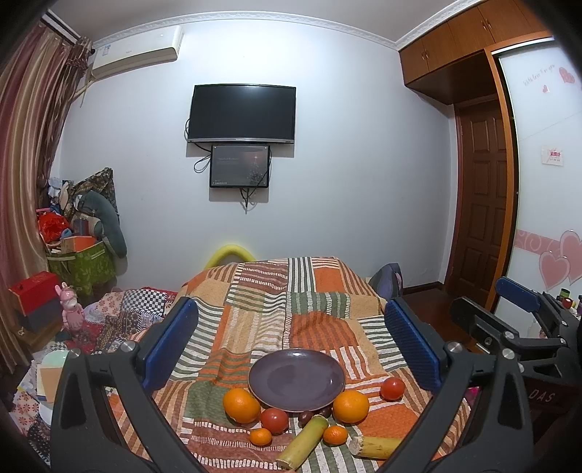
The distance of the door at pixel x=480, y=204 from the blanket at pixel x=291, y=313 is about 2012 millimetres.
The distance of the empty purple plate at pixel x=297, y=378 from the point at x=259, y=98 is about 1543 millimetres.
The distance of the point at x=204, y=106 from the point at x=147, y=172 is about 608 millimetres.
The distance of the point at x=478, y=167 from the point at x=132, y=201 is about 2934 millimetres.
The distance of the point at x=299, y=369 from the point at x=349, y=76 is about 1932 millimetres.
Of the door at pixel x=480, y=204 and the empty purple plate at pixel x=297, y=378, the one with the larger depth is the door.
